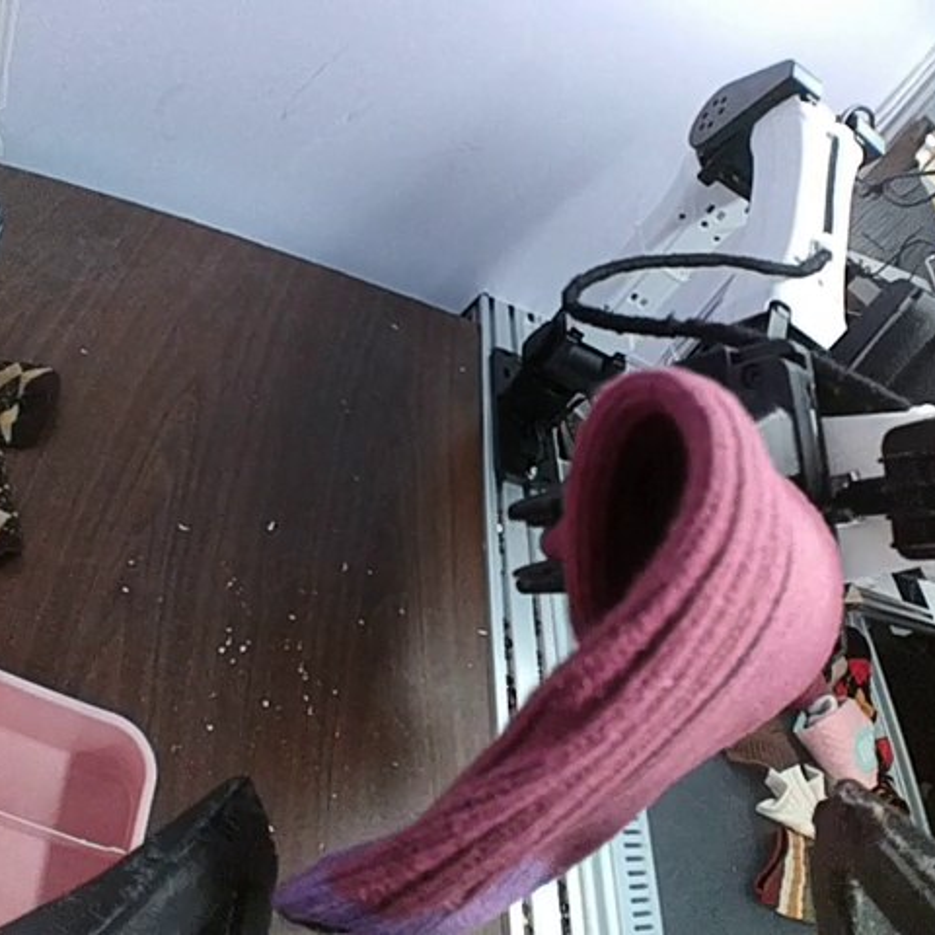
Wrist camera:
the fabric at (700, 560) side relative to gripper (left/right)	Right.
